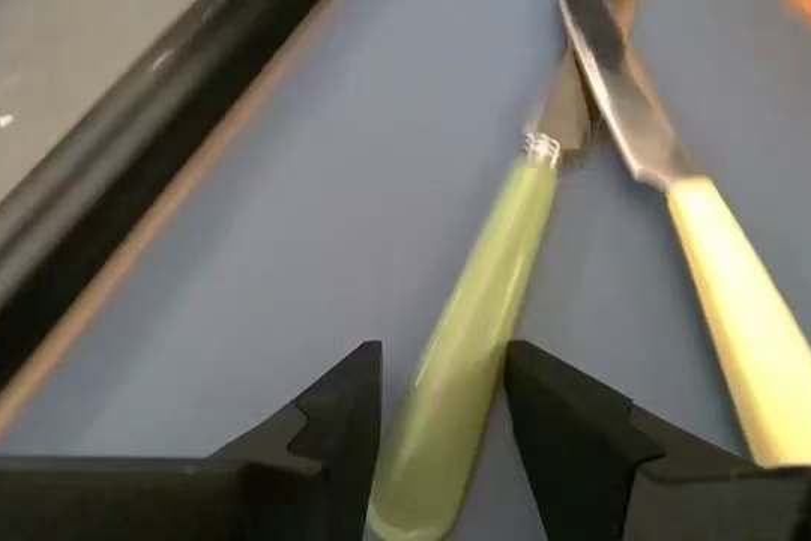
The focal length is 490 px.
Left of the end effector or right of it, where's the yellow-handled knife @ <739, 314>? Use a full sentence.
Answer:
With respect to the fingers, the yellow-handled knife @ <739, 314> is located on the right.
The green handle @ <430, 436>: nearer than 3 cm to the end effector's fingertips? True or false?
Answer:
true
